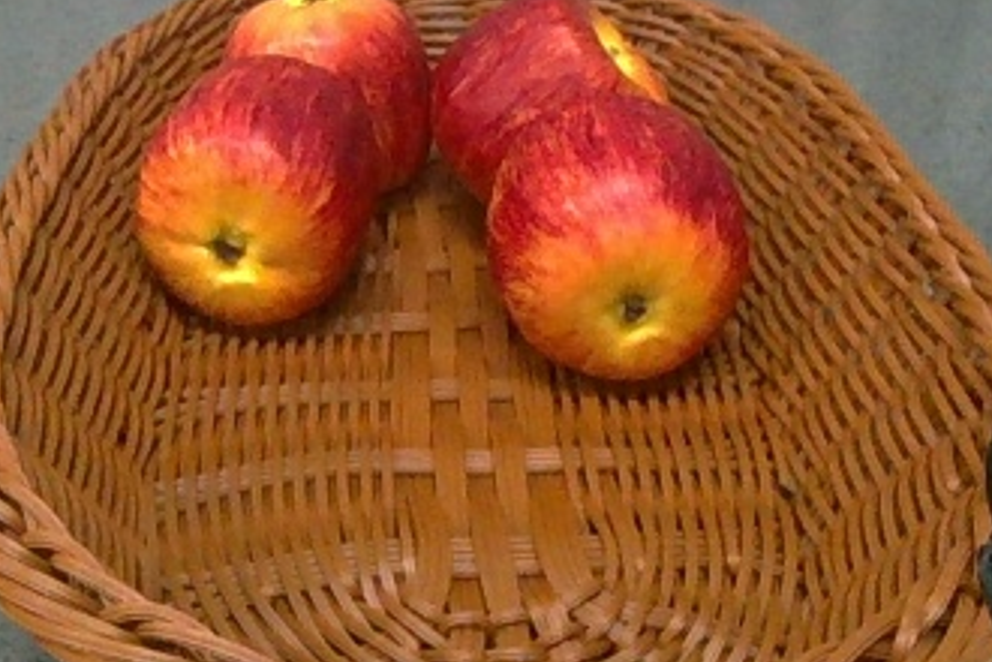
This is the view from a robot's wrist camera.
How far forward is the red apple at (x=260, y=163), measured from the fingertips along where the gripper points? (in centimeters) Round it. Use a full sentence.
The fingertips would draw level with the red apple at (x=260, y=163) after a forward move of 19 centimetres.
In image terms, is the red apple at (x=260, y=163) left of the end effector?
yep
